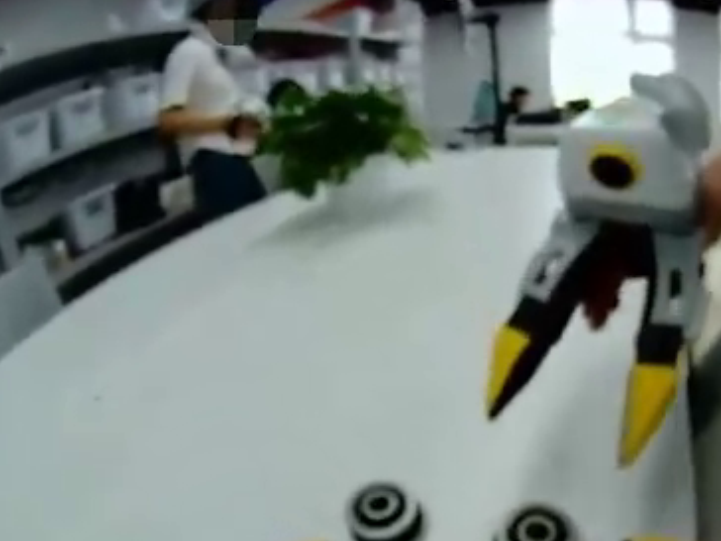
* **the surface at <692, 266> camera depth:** 6 inches.
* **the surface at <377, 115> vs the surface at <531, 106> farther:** The surface at <531, 106>.
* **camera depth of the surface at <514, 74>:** 172 inches.
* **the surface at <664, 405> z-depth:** 6 inches.
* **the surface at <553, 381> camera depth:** 12 inches.
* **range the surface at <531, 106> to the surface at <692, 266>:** 195 inches.
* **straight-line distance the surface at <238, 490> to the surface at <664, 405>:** 11 inches.
